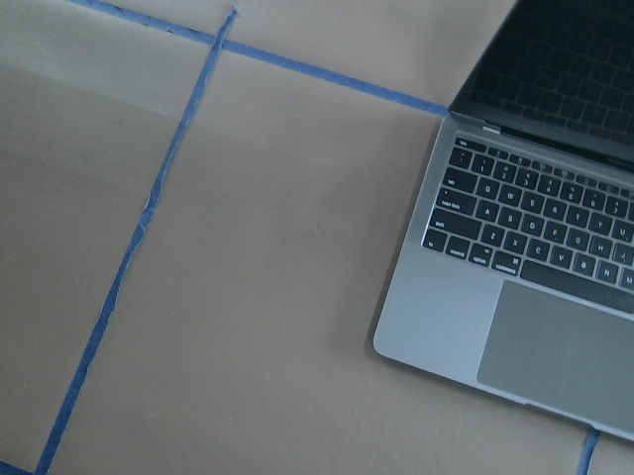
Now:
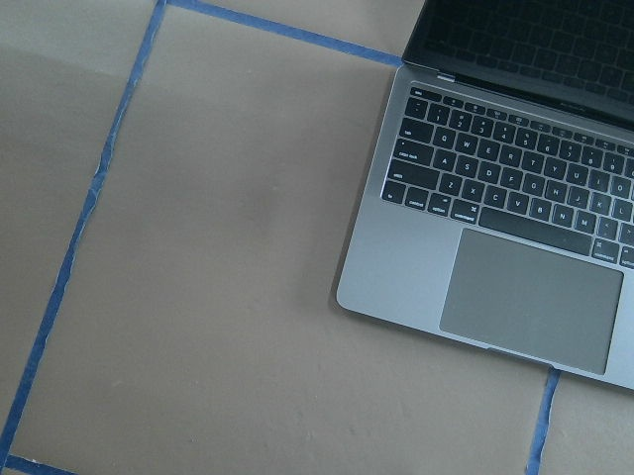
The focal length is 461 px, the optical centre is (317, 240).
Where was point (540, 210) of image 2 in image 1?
[584, 265]
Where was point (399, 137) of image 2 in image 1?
[442, 185]
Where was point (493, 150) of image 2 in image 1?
[537, 203]
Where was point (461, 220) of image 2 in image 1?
[502, 271]
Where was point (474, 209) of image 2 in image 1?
[515, 261]
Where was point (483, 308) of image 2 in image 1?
[522, 363]
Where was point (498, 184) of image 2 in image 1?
[541, 237]
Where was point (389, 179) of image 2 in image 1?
[431, 227]
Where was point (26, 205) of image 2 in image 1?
[77, 236]
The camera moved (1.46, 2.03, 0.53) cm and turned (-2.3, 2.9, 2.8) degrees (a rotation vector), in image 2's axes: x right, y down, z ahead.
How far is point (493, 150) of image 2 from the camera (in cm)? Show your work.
In image 1: (537, 203)
Lens distortion: small
Corrected for the turn = (537, 203) rotated by (2.3, -2.9, -2.8) degrees = (507, 175)
Parallax in y = 175 - 150 = 25 px
Pixels from centre = 175 - 240 = -65 px
Depth = (focal length × move down - pixels from centre × move ahead) / parallax = (461 × 2.03 - (-65) × 0.53) / 25 = (935.83 - (-34.45)) / 25 = 970.28 / 25 = 38.8 cm
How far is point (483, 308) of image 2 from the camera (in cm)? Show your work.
In image 1: (522, 363)
Lens distortion: small
Corrected for the turn = (522, 363) rotated by (2.3, -2.9, -2.8) degrees = (498, 332)
Parallax in y = 332 - 308 = 24 px
Pixels from centre = 332 - 240 = 92 px
Depth = (focal length × move down - pixels from centre × move ahead) / parallax = (461 × 2.03 - 92 × 0.53) / 24 = (935.83 - 48.76) / 24 = 887.07 / 24 = 37.0 cm
